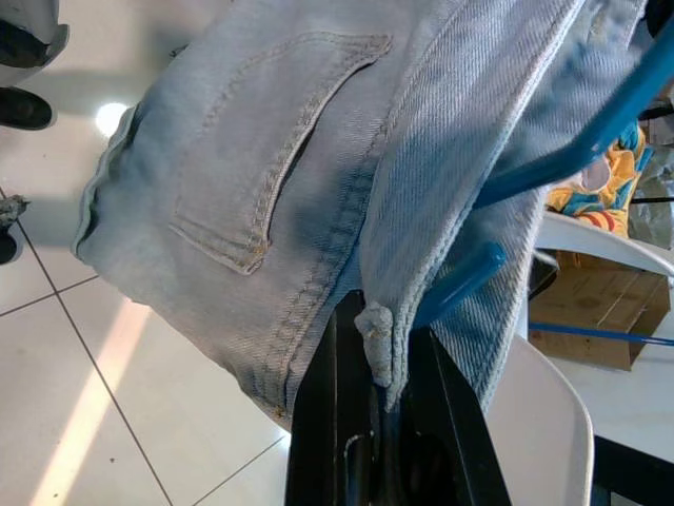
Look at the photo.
(1) What's the 3D distance the point at column 352, row 167 to the point at column 33, row 187?
Solution: 78.2 cm
(2) i need the depth for the point at column 352, row 167
Solution: 14.9 cm
(3) The point at column 33, row 187 closer than 30 cm to the lens?
Solution: No
(4) distance camera the point at column 59, row 294
Solution: 74.5 cm
(5) How much farther off is the point at column 354, row 17 than the point at column 452, row 325?
Solution: 8.0 cm
(6) I need to know if the point at column 389, row 317 is closer than 4 cm to the camera.
Solution: No
(7) Say the depth of the point at column 487, row 333.
Solution: 9.3 cm
